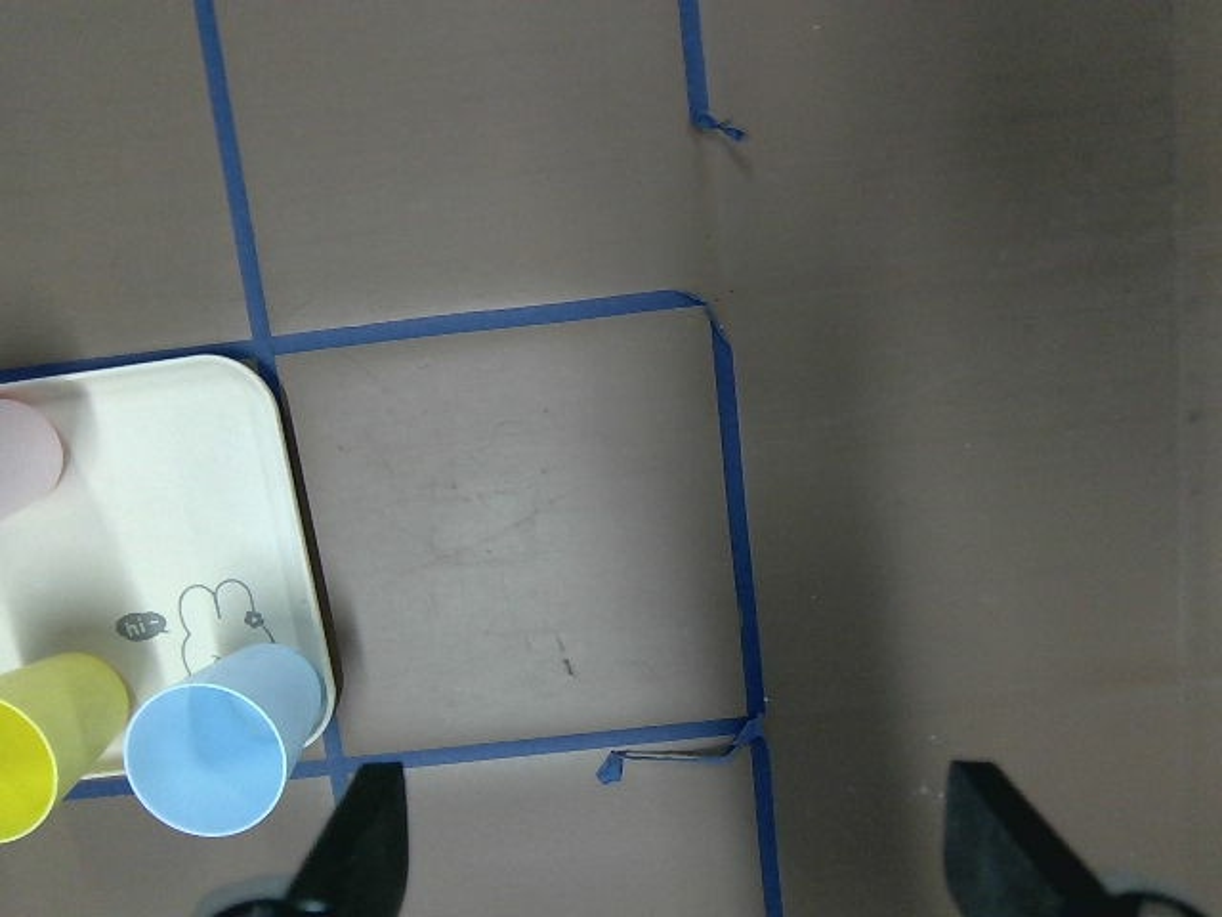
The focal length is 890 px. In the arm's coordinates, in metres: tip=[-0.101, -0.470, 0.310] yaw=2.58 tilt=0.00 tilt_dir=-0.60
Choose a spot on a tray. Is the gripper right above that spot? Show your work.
Tray: at (163, 558)
Going straight down, the gripper lands at: (646, 502)
Error right in the image ≈ -0.264 m
Error up in the image ≈ -0.027 m
Image right, in the arm's axes = (cos(yaw), sin(yaw)) = (cos(2.58), sin(2.58)) = (-0.846, 0.533)
Image up, in the arm's axes = (-sin(yaw), cos(yaw)) = (-0.533, -0.846)
Move = error right * image right + error up * image up = -0.264 * (-0.846, 0.533) + (-0.027) * (-0.533, -0.846) = (0.238, -0.118) m
New position = tip + move = (-0.101, -0.470) + (0.238, -0.118) = (0.137, -0.588) m
Distance to move = sqrt(0.238^2 + (-0.118)^2) = 0.266 m
Lined up (within 0.02 m)? 0.266 >= 0.02, so no
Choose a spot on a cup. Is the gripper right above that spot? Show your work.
Cup: at (214, 744)
Going straight down, the gripper lands at: (646, 502)
Error right in the image ≈ -0.232 m
Error up in the image ≈ -0.122 m
Image right, in the arm's axes = (cos(yaw), sin(yaw)) = (cos(2.58), sin(2.58)) = (-0.846, 0.533)
Image up, in the arm's axes = (-sin(yaw), cos(yaw)) = (-0.533, -0.846)
Move = error right * image right + error up * image up = -0.232 * (-0.846, 0.533) + (-0.122) * (-0.533, -0.846) = (0.261, -0.020) m
New position = tip + move = (-0.101, -0.470) + (0.261, -0.020) = (0.160, -0.490) m
Distance to move = sqrt(0.261^2 + (-0.020)^2) = 0.262 m
Lined up (within 0.02 m)? 0.262 >= 0.02, so no
